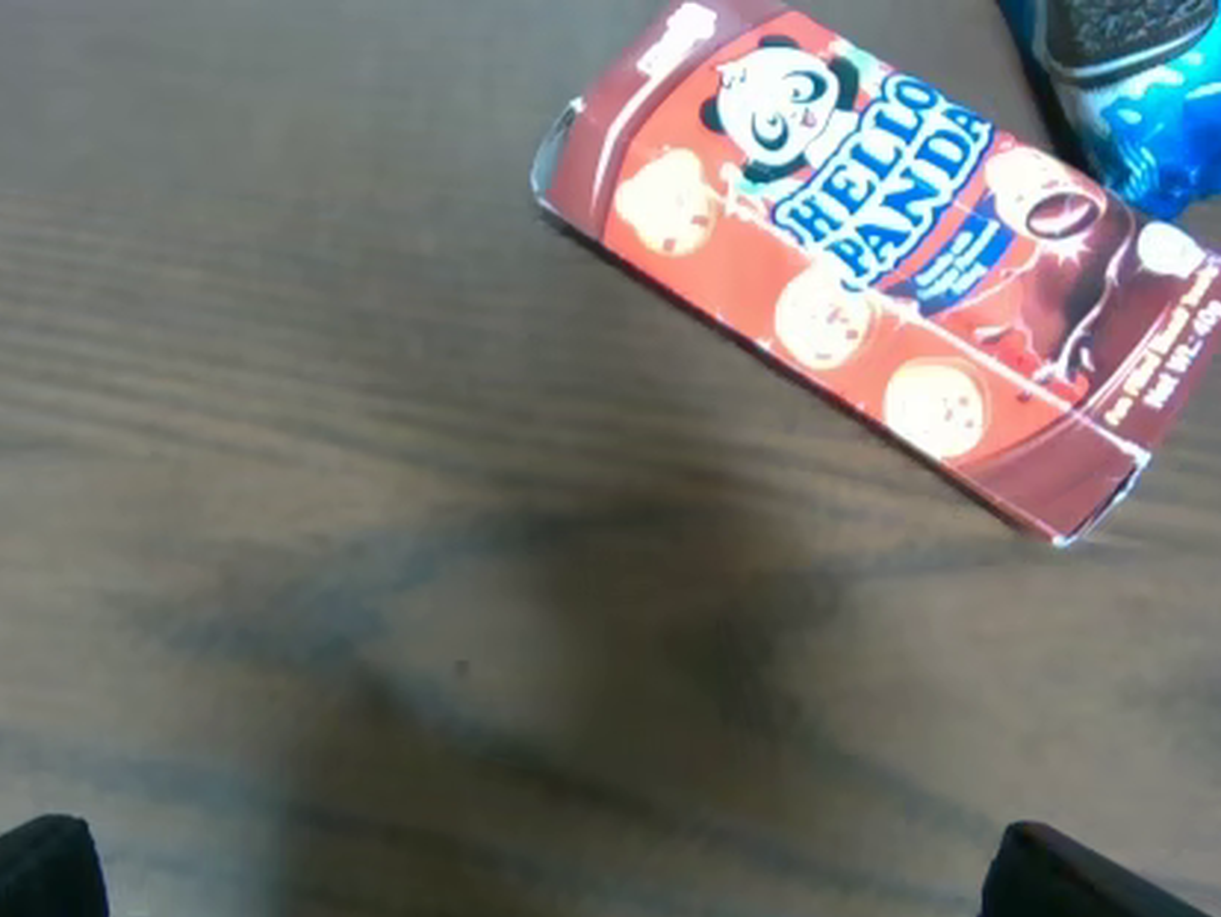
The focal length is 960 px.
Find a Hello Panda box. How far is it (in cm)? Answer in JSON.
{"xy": [892, 246], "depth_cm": 19.9}
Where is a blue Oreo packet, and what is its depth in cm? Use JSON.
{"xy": [1192, 113], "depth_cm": 22.3}
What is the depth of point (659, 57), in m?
0.21
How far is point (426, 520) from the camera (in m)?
0.21
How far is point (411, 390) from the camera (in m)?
0.23
